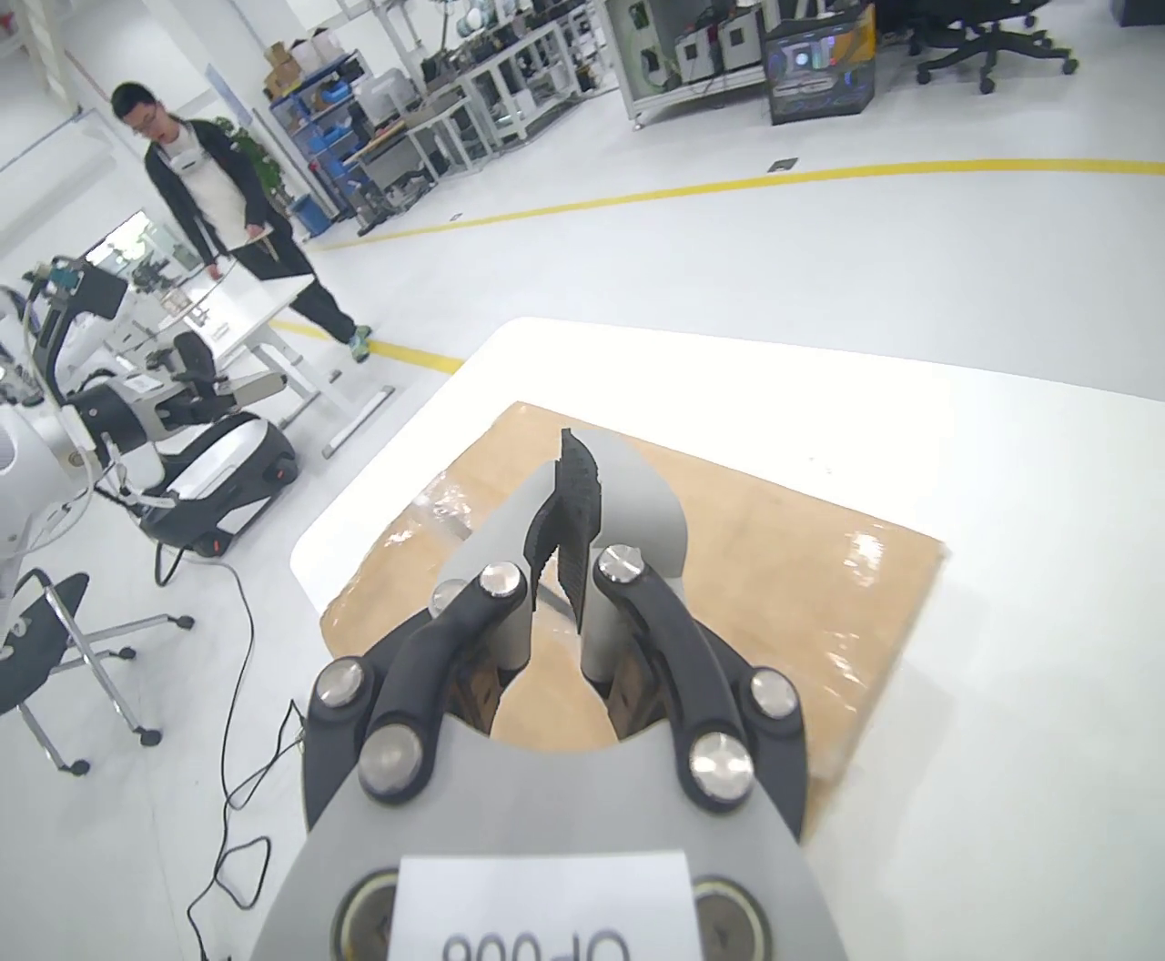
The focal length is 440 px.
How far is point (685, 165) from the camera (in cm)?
238.6
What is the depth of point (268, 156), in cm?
469.7
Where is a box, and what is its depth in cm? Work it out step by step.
Position in the image: (819, 65)
Endpoints: (765, 71), (874, 56)
Apparent size = √((874 - 765)² + (71 - 56)²) = 110 px
Physical size ≈ 49.8 cm
Distance from the camera = focal length · physical size / apparent size = 440 · 49.8 / 110 = 199.2 cm
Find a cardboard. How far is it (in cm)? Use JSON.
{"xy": [815, 589], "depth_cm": 19.0}
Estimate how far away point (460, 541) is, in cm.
29.9
